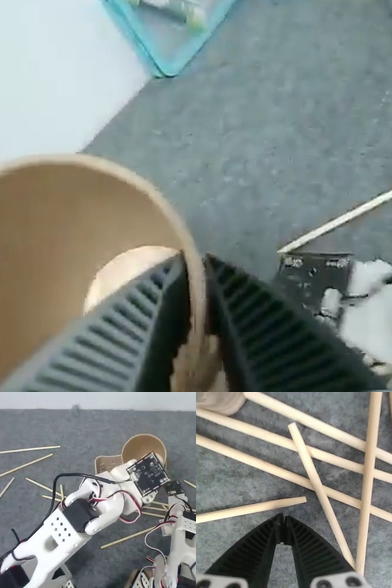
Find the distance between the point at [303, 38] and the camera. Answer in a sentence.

It's about 41.9 cm away.

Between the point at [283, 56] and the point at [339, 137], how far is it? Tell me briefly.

Straight line: 9.2 cm.

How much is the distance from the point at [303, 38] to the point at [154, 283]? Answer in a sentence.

I'd say 35.4 cm.

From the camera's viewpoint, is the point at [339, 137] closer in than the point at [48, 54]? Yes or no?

yes

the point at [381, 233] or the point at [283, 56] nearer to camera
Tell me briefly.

Going with the point at [381, 233].

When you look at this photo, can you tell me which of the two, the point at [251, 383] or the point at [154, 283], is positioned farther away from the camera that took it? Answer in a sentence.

I think the point at [154, 283].

